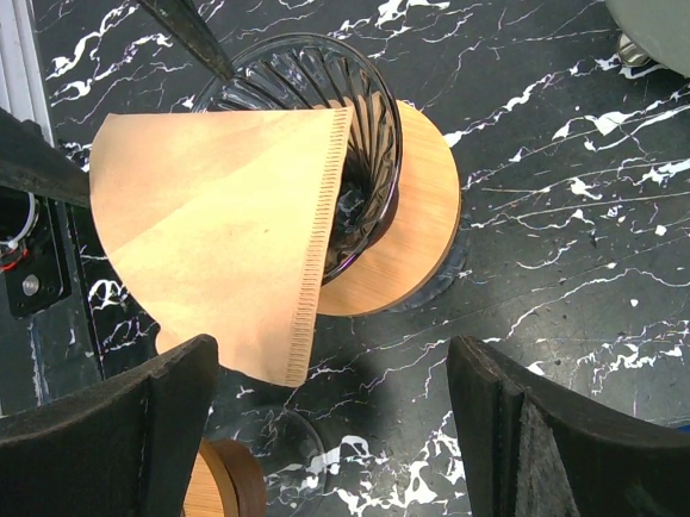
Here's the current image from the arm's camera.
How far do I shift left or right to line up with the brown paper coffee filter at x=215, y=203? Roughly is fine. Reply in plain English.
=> Seen from the wrist camera, the brown paper coffee filter is offset from the fingertips by 2 inches to the left.
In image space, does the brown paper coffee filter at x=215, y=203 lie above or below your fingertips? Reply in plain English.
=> In the image, the brown paper coffee filter at x=215, y=203 is above the fingertips.
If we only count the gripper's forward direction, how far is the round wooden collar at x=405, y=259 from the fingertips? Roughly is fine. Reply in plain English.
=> The approach depth from the fingertips to the round wooden collar at x=405, y=259 is about 3 inches.
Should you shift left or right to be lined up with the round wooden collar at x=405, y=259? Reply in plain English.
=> To bring the tool in line with the round wooden collar at x=405, y=259, nudge it right.
